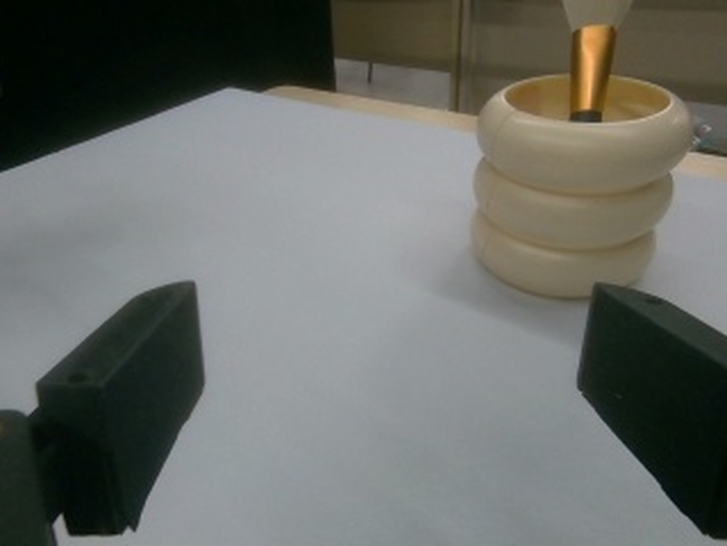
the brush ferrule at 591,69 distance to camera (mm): 266
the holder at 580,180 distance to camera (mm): 230
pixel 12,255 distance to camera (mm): 355
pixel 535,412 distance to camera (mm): 221
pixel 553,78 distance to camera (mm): 288
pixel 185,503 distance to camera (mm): 195
